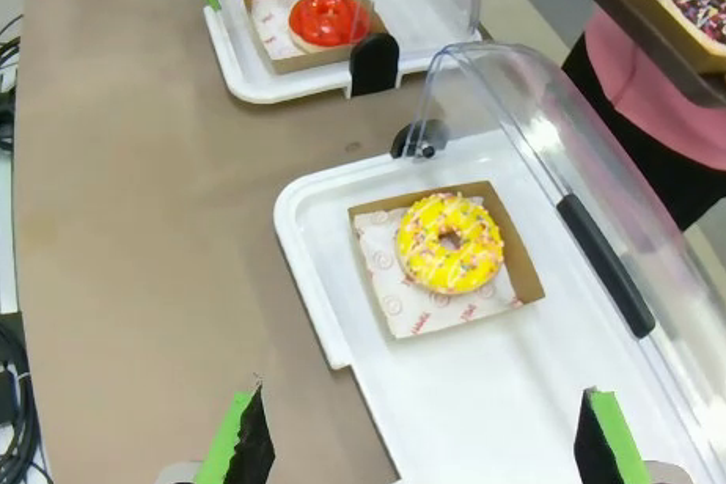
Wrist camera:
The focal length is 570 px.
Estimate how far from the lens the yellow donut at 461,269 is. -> 483 mm from the camera.
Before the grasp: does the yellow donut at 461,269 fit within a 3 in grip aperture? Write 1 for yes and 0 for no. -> 0
